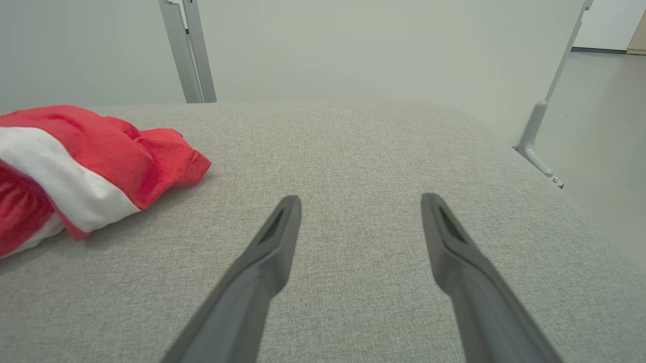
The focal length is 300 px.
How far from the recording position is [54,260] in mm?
225

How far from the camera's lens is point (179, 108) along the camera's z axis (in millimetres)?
458

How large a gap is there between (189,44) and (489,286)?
812mm

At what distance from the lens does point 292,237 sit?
0.310 feet

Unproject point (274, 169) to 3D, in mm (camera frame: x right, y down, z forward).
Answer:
(-48, -12, 313)

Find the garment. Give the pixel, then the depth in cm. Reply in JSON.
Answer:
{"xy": [50, 163], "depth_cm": 19.7}

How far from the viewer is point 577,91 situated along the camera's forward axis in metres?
2.418

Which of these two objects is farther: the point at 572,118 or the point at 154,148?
the point at 572,118

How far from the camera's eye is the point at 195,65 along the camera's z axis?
2.453ft

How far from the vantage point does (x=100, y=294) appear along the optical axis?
8.14 inches

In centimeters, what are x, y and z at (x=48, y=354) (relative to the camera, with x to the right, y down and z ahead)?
(-15.8, 10.0, 17.9)

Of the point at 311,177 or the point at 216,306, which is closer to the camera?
the point at 216,306

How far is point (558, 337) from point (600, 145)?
2.236 m

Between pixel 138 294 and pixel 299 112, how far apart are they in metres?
0.310

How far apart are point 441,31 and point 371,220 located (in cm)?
68.5

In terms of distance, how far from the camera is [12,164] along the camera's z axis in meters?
0.186

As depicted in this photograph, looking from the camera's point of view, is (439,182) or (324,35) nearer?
(439,182)

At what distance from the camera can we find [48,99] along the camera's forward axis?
0.745 metres
